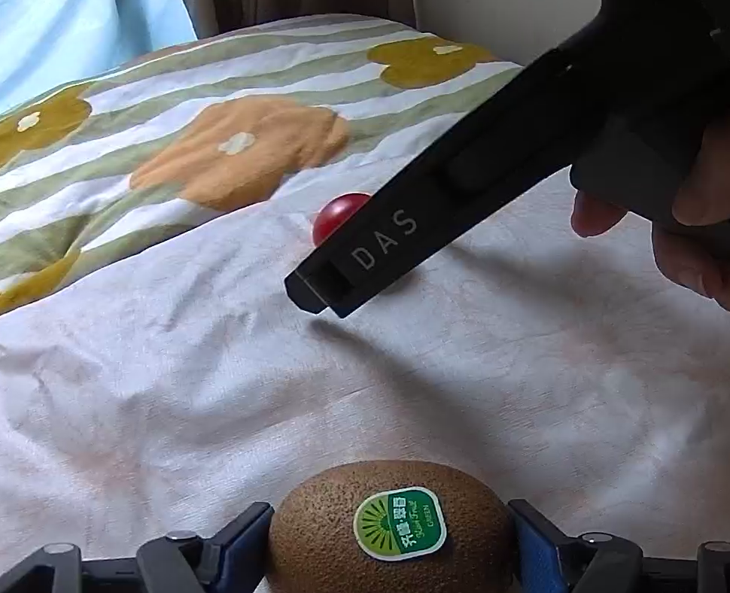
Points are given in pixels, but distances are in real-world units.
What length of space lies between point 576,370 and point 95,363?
0.605ft

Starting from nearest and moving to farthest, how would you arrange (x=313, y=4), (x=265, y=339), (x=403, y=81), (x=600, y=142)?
1. (x=600, y=142)
2. (x=265, y=339)
3. (x=403, y=81)
4. (x=313, y=4)

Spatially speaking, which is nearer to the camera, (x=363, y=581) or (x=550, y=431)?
(x=363, y=581)

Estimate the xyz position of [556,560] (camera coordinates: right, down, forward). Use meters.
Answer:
(0.036, 0.049, 0.093)

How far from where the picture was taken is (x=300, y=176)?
2.168 feet

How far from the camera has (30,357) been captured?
0.690ft

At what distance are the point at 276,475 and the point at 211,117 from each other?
0.711 metres

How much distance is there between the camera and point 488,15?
1.057 m

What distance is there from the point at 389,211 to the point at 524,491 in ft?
0.307

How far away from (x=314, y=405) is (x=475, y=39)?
1.156 metres

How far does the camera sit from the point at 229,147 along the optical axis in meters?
0.704

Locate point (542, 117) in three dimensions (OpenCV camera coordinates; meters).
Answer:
(0.035, -0.037, 0.104)

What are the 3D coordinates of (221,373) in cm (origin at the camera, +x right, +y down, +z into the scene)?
(-5.2, 2.7, 19.8)

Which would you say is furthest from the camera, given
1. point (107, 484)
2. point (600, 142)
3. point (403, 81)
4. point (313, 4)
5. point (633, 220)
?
point (313, 4)

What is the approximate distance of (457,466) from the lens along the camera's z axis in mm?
167

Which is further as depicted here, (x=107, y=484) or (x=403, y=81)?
(x=403, y=81)

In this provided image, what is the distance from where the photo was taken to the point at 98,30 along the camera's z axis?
119.9 cm

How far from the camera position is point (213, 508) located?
0.160 m

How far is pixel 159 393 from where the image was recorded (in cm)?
19.1

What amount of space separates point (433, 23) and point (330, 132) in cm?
72.7

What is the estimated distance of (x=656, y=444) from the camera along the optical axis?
0.546 ft

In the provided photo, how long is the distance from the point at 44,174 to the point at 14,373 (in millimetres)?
647

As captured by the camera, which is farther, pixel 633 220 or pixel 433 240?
pixel 633 220
